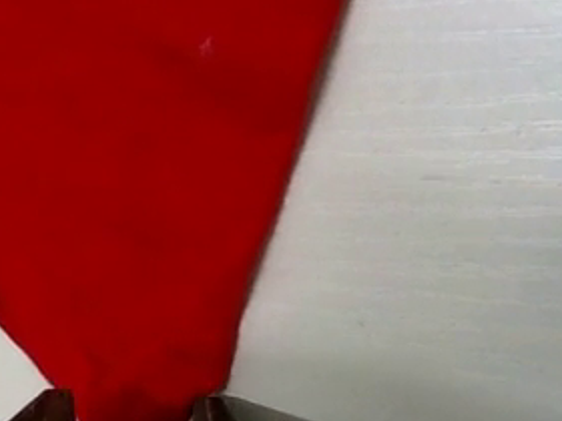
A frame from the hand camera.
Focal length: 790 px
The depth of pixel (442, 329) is 10.8 cm.
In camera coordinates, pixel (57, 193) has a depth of 14.5 cm.
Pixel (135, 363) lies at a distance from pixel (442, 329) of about 6.3 cm.
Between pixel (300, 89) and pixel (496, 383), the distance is 4.7 cm.
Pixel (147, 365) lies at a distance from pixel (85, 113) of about 4.7 cm.
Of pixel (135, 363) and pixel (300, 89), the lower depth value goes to pixel (300, 89).
